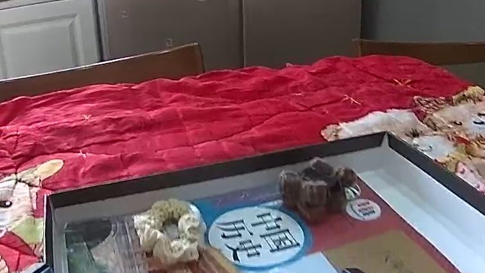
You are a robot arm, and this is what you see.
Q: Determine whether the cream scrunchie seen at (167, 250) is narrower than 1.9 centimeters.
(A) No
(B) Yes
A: A
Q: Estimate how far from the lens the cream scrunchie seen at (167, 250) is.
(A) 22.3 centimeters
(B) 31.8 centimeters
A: B
